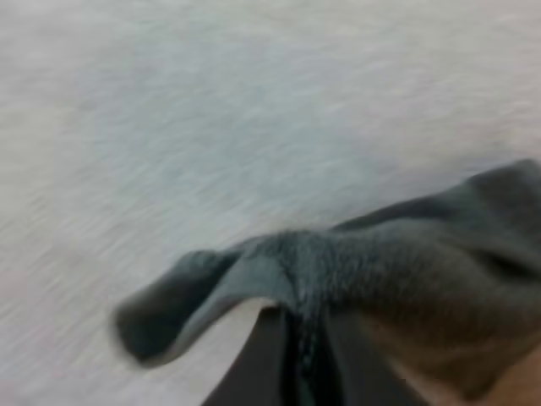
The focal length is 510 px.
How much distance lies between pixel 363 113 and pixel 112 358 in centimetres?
23.3

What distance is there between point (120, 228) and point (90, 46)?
5.62 inches

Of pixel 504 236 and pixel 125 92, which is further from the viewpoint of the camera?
pixel 125 92

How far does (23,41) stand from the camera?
1.270ft

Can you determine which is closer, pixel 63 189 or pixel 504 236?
pixel 504 236

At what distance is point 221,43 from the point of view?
1.243ft

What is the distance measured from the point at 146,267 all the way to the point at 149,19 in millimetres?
186

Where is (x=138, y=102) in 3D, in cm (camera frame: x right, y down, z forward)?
(-10.0, -7.8, 37.3)

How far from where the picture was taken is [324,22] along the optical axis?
378 mm

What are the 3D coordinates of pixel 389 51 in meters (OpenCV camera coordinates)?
(0.080, -0.114, 0.370)

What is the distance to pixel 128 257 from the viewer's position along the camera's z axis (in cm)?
34.3

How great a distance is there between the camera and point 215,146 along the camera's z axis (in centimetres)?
36.2

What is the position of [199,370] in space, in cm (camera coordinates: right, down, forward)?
(-4.8, 9.9, 32.3)

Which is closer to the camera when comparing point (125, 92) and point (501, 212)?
point (501, 212)

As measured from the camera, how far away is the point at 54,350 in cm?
33.3

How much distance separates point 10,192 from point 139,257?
10.9cm

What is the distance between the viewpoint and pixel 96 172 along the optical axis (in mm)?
358

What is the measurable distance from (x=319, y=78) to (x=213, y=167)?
0.326ft

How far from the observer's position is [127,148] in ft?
1.202

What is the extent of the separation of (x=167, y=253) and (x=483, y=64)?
25.4cm

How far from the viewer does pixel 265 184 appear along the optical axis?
354 millimetres
